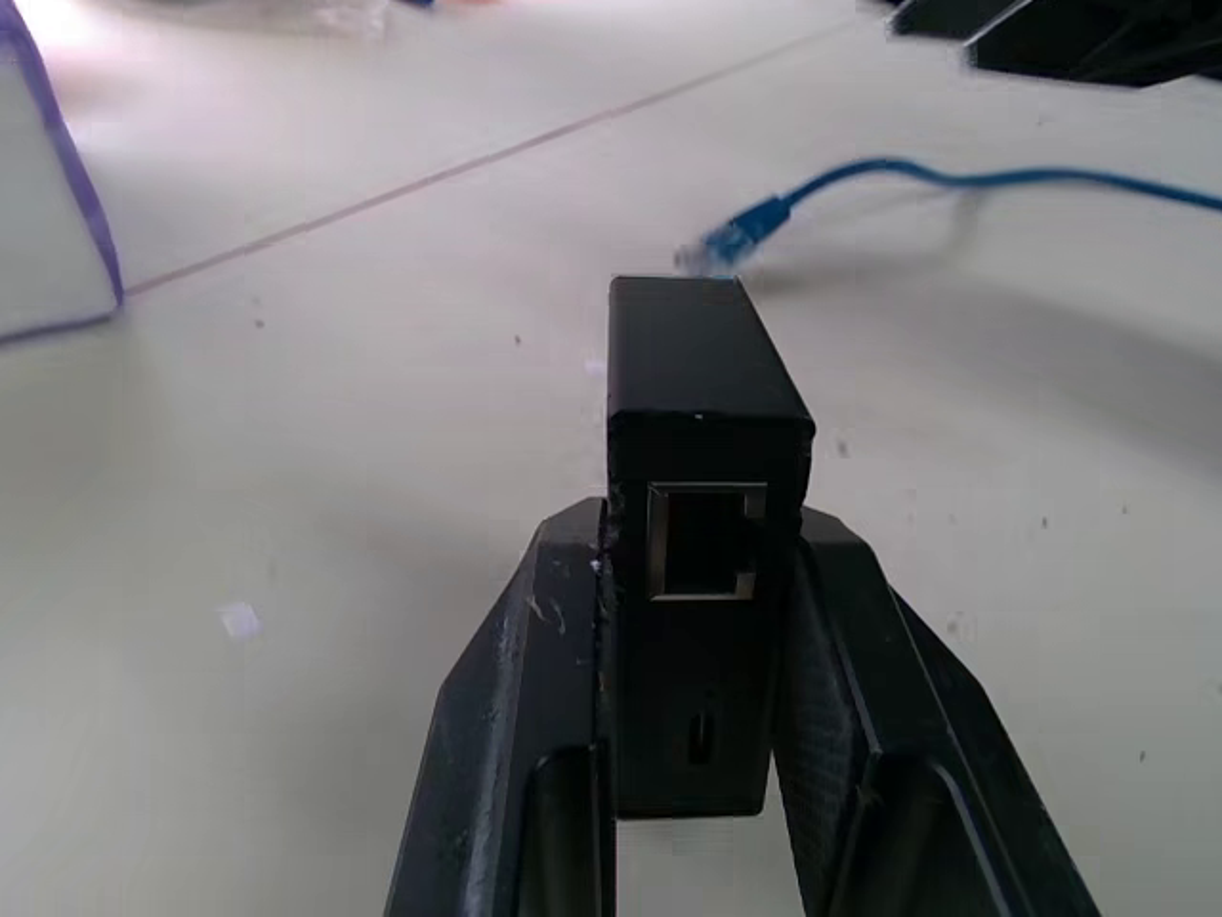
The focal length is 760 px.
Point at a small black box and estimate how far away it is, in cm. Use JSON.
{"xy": [711, 428], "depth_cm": 7.3}
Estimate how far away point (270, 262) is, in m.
0.202
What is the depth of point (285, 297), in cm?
19.0
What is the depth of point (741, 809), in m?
0.085
